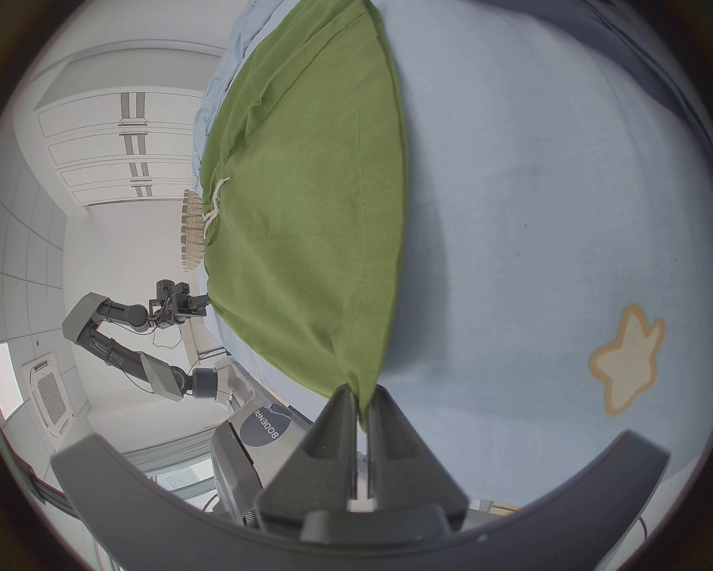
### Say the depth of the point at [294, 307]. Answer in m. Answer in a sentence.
The point at [294, 307] lies at roughly 0.121m from the camera.

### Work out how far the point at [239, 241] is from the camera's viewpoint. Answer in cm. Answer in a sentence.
Measured from the camera, the point at [239, 241] is 19.0cm away.

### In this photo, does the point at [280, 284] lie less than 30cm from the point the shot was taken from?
yes

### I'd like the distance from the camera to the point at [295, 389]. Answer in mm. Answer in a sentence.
The camera sees the point at [295, 389] at a depth of 175mm.

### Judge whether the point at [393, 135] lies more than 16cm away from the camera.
no

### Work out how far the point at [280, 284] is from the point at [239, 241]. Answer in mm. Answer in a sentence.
The segment joining the point at [280, 284] and the point at [239, 241] has a length of 107mm.

